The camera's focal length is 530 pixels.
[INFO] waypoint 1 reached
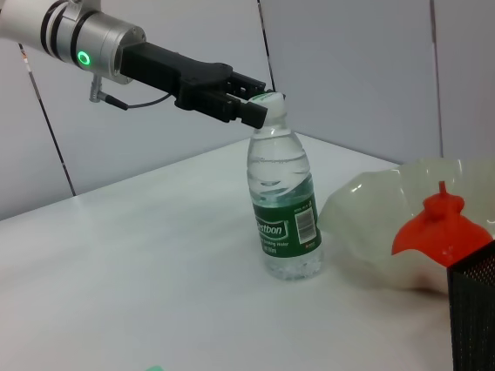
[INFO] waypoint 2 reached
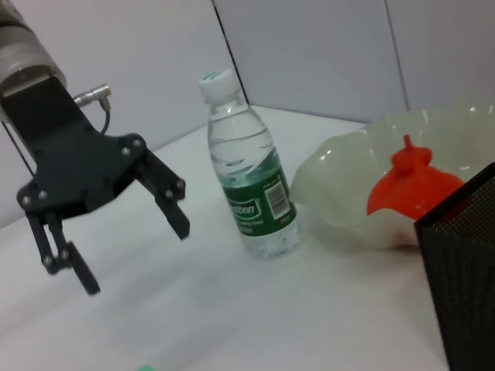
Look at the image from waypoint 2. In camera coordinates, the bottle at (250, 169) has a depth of 46 centimeters.
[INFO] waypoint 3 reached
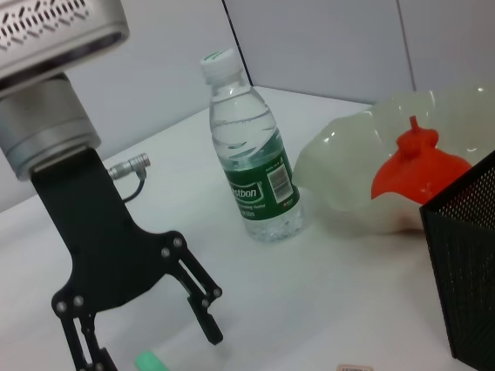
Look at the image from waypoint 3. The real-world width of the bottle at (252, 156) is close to 6 centimeters.
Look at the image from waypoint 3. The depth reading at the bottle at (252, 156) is 45 centimeters.
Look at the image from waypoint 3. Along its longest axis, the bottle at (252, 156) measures 18 centimeters.
